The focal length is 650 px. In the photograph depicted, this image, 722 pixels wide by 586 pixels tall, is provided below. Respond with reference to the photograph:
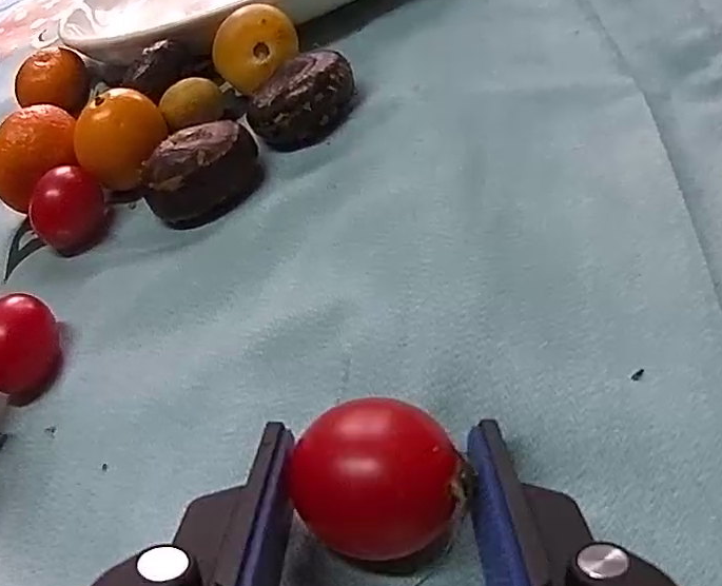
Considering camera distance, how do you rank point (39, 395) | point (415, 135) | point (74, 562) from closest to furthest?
point (74, 562)
point (39, 395)
point (415, 135)

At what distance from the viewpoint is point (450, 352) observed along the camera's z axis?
14.3 centimetres

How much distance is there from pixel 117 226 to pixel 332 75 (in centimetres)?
9.6

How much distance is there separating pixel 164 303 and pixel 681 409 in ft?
0.466

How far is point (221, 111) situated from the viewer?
25.4 cm

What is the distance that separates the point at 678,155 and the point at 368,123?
0.105m

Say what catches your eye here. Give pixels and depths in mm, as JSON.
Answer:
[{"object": "red tomato", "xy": [372, 476], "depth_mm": 103}]

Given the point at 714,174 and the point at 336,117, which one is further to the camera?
the point at 336,117

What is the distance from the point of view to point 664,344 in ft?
0.413

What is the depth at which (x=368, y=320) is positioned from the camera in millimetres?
158

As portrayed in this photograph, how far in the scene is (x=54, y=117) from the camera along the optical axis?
0.779 feet

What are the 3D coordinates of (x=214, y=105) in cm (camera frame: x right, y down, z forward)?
(-5.9, -7.5, 24.9)

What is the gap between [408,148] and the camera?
7.94 inches

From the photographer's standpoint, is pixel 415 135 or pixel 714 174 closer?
pixel 714 174

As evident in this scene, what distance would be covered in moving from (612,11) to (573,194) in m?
0.113

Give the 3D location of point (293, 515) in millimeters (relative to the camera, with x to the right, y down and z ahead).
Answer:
(-14, 45, 126)

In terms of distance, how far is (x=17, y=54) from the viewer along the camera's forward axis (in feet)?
1.468

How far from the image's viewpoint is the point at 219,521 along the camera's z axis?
0.093m
